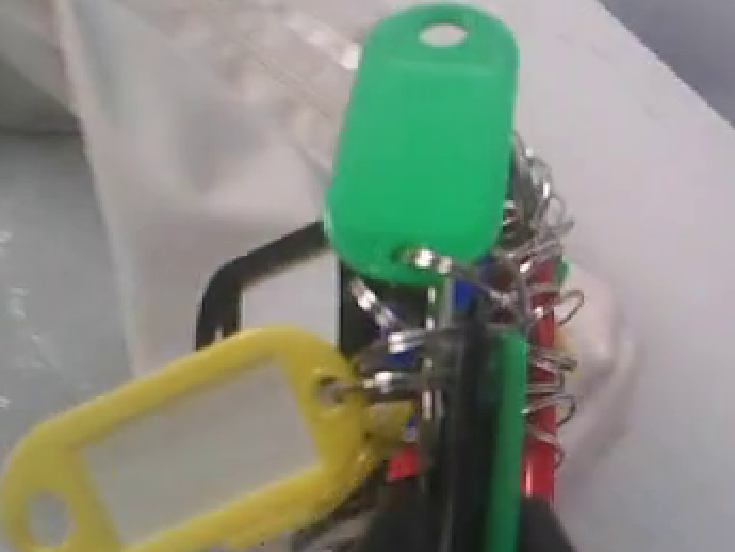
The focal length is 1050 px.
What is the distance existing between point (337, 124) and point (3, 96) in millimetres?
137

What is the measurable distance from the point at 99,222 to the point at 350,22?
0.212m

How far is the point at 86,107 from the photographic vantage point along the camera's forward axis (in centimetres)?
36.6

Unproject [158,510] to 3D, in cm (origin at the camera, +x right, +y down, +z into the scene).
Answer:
(-2.6, 2.9, 13.5)

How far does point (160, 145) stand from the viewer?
14.46 inches

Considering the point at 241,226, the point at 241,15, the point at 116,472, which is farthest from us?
the point at 241,15

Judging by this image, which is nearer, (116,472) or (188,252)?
(116,472)

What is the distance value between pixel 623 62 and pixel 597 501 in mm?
269

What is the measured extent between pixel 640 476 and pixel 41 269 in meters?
0.308

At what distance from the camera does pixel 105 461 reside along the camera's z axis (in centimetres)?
13.4

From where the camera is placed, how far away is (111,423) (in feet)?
0.440

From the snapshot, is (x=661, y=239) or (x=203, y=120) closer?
(x=203, y=120)

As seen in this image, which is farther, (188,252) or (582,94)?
(582,94)

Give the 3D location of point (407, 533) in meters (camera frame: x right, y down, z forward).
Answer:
(0.004, 0.025, 0.103)

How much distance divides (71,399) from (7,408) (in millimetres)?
23

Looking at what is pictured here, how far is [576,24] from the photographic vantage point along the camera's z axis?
0.635 meters

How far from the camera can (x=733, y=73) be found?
0.691 metres

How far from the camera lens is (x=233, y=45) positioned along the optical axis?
482 millimetres

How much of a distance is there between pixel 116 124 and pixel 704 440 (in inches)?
13.79

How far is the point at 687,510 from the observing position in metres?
0.533

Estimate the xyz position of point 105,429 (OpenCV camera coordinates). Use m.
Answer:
(-0.032, 0.019, 0.134)

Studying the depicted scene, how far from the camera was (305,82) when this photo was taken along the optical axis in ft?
1.591

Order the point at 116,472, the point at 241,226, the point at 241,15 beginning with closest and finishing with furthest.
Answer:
the point at 116,472 < the point at 241,226 < the point at 241,15
